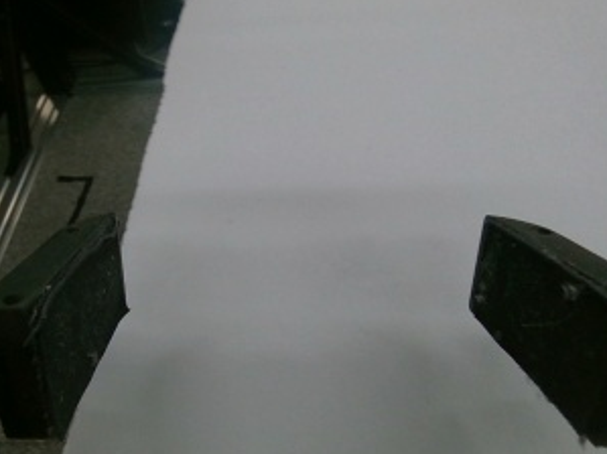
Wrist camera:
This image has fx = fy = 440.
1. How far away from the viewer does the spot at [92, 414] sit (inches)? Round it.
About 5 in from the camera.
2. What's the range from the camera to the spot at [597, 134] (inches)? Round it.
Estimated at 8 in.
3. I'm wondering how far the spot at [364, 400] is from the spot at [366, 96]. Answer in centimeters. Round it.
~14 cm
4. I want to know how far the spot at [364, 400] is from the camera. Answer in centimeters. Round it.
Roughly 13 cm.
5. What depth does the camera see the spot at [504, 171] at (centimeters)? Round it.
Estimated at 19 cm.
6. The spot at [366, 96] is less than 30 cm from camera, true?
Yes.
